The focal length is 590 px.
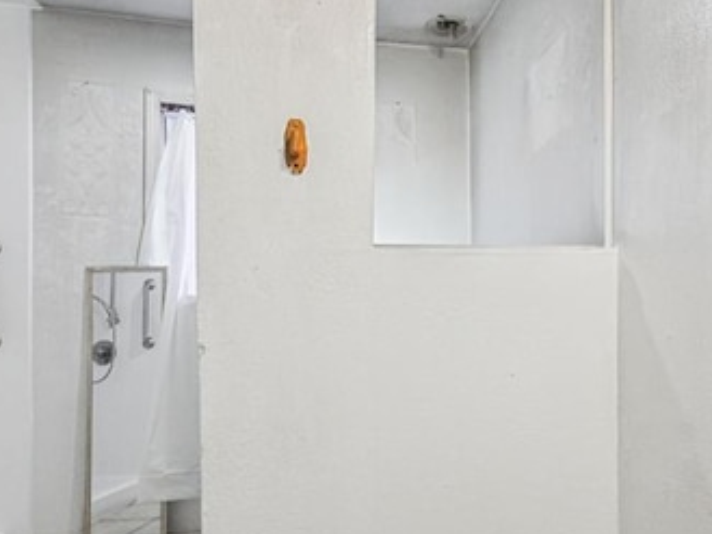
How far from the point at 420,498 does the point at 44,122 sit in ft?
7.56

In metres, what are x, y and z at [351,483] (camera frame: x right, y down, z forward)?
(0.00, 0.43, 1.18)

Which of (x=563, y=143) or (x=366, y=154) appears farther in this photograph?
(x=563, y=143)

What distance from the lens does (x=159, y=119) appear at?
2.76 meters

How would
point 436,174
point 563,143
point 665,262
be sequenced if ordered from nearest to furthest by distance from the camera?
point 665,262 → point 563,143 → point 436,174

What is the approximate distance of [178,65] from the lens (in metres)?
2.76

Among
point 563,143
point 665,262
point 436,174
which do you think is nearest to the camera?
point 665,262

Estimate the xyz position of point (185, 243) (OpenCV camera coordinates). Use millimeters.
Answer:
(-701, -97, 2687)

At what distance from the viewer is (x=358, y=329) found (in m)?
1.18

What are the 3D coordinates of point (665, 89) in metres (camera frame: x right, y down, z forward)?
(0.60, -0.35, 1.07)

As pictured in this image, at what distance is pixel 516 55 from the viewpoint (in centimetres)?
194

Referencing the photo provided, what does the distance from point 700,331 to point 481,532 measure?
1.99 feet

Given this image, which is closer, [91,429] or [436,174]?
[436,174]

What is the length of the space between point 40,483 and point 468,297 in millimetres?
2236

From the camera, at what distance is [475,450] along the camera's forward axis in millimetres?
1189

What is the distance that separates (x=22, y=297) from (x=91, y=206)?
45 cm

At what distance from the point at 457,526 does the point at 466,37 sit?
69.8 inches

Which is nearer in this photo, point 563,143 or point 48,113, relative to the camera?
point 563,143

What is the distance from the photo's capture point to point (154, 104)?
2.74 metres

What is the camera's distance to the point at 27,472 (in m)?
2.63

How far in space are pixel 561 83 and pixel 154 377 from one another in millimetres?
2014

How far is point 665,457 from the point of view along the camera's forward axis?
1.03 metres

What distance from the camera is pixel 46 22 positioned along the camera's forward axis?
270 cm
